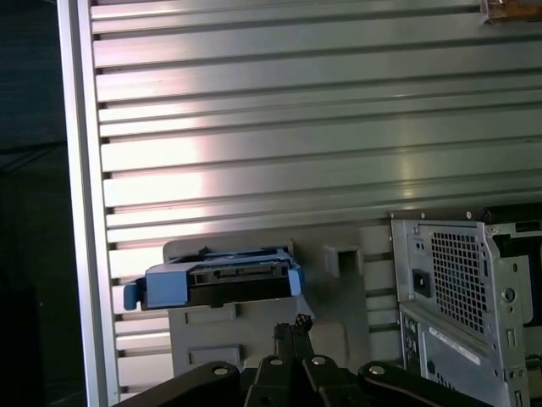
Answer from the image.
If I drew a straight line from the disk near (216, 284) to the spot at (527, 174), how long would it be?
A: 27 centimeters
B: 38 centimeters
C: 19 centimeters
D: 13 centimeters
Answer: B
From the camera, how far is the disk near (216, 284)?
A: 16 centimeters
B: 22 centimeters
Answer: B
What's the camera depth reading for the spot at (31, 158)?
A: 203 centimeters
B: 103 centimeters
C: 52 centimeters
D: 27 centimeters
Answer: B
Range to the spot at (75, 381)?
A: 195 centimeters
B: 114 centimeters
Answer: B
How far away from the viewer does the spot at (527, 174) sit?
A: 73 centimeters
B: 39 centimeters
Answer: B
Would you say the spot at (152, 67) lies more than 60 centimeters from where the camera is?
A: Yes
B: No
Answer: B
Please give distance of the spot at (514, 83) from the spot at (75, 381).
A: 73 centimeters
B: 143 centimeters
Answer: B
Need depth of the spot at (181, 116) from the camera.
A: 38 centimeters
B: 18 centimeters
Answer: A
